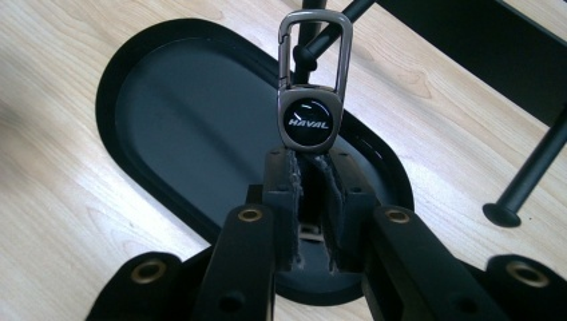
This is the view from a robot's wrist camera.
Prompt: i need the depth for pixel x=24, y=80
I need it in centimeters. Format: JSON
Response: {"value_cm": 27.8}

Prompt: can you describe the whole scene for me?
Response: a black gripper is seen from above, with its two fingers pointing toward a shiny metal clip with a round black badge. behind it is a black tray with rounded ends on a light wood-grain surface. some black bars and another dark shape are visible toward the top and right.

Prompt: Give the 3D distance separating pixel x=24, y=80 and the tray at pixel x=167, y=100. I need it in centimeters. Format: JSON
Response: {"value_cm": 14.2}

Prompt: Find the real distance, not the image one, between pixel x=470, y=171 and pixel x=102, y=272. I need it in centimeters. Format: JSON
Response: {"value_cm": 34.6}

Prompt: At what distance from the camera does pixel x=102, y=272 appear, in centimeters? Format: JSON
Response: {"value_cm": 25.3}

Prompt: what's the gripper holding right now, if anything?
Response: it's holding a metal keychain with a round black badge between its fingers.

